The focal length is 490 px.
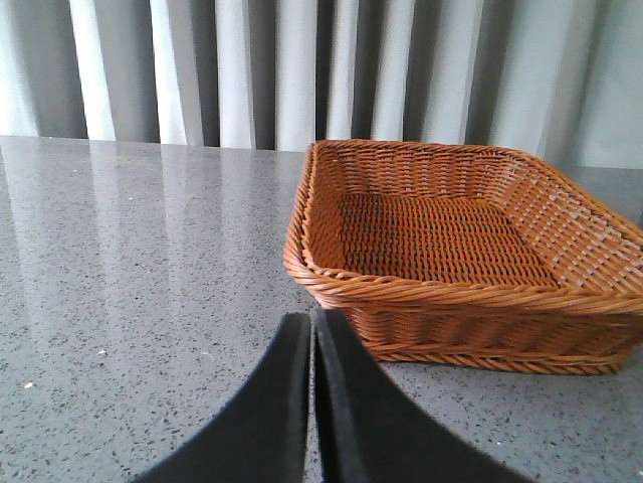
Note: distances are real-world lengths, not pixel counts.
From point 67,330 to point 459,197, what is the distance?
40.7 cm

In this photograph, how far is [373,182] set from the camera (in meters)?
0.55

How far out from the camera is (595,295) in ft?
0.88

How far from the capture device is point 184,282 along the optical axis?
15.63 inches

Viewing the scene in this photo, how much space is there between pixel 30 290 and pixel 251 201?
0.25 metres

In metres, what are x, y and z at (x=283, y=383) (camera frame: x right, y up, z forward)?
(-0.006, -0.026, 0.080)

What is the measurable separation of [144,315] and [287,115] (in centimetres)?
46.9

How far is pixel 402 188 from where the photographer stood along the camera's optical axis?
0.55 metres

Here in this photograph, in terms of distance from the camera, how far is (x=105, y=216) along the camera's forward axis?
513 mm

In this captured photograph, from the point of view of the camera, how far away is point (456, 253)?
17.40 inches

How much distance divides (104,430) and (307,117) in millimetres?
572

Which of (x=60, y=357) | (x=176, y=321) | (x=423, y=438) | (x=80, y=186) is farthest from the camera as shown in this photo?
(x=80, y=186)

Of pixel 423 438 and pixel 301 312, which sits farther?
pixel 301 312

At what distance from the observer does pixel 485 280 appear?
1.319 ft

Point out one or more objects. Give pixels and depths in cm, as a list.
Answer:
- brown basket [471,292]: 26.2 cm

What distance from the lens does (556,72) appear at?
706mm

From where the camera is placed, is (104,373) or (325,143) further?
(325,143)

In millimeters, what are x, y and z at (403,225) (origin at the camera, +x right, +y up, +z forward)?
(82, -4, 496)
